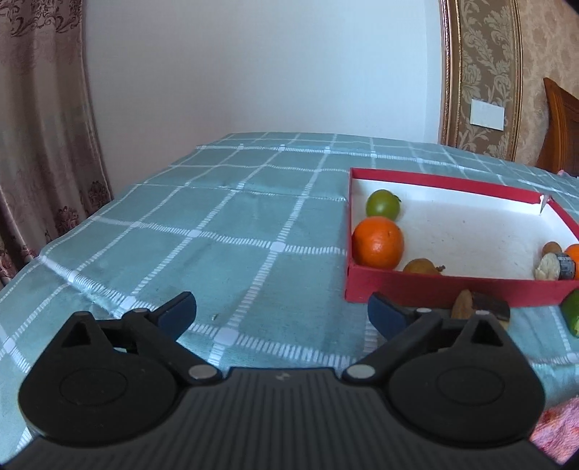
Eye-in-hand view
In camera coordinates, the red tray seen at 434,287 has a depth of 152 mm.
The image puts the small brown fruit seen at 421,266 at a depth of 166 mm.
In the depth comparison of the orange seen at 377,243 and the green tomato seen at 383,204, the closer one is the orange.
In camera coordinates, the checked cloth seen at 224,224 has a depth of 278 mm.
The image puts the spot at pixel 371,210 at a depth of 254 mm.
